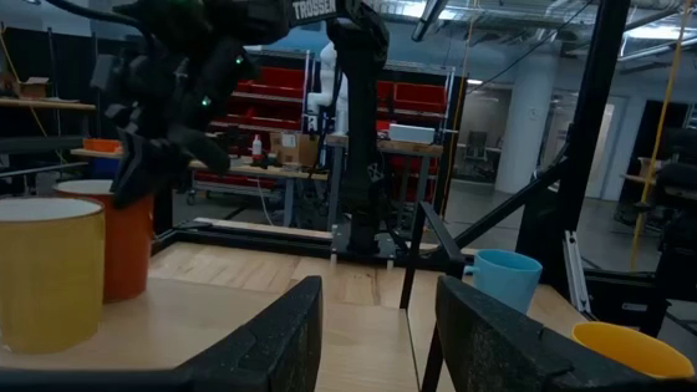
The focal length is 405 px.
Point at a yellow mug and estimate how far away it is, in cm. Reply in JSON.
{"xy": [35, 274], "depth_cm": 31.0}
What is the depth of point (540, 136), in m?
4.404
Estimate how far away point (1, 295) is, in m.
0.309
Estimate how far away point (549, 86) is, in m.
4.338
